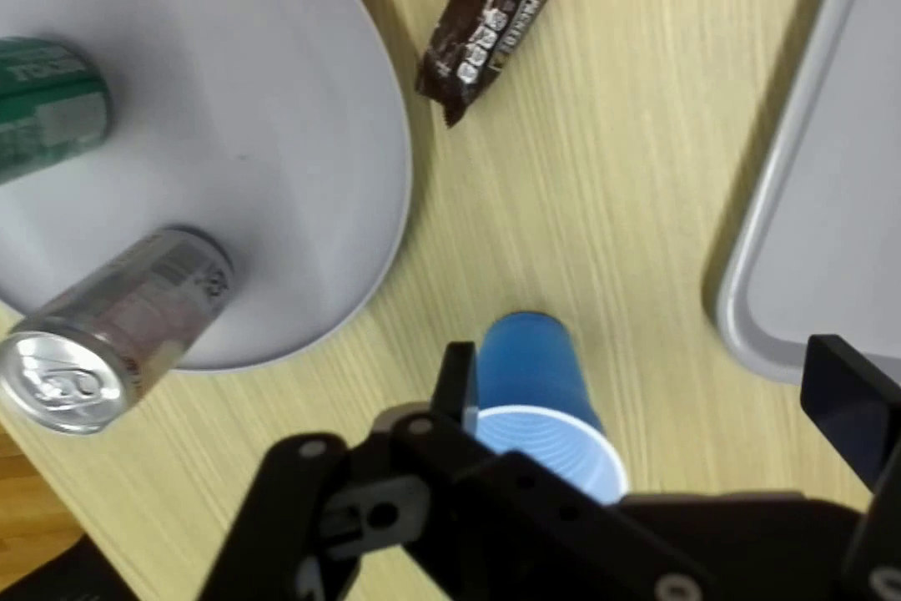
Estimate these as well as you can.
Of the pair the plate and the silver can, the one farther out is the plate.
Side to side, the width of the silver can is about 56 mm.
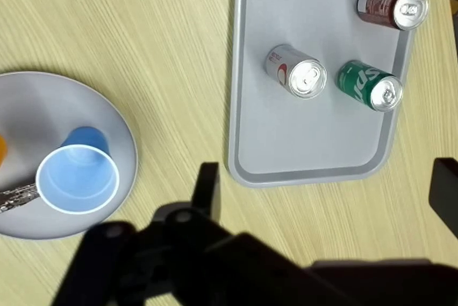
Of the pair the dark red can at column 393, row 7 and the gray tray, the one farther out is the gray tray.
Side to side, the width of the green can at column 369, row 84 is about 54 mm.
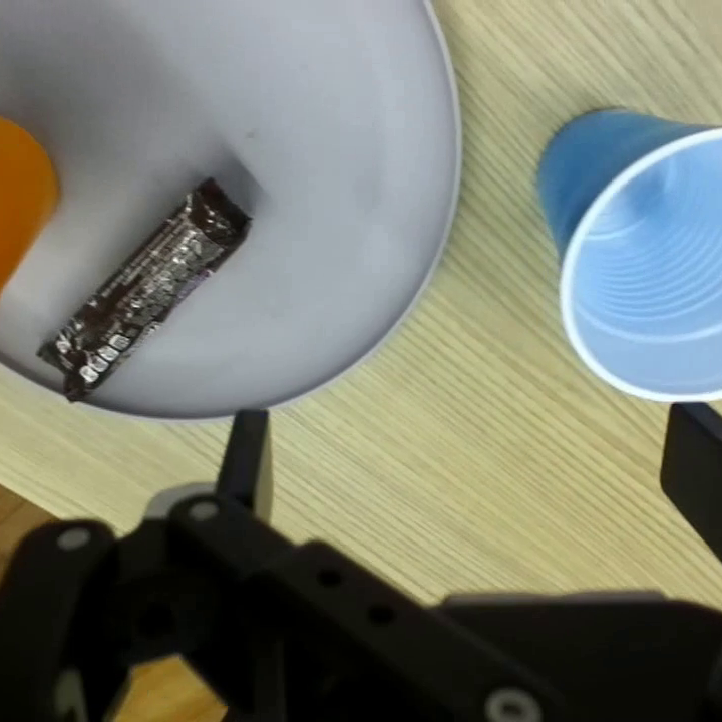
Of the pair the upright blue cup and the grey round plate, the one farther out is the grey round plate.
Side to side, the width of the dark wrapped bar is about 30 mm.
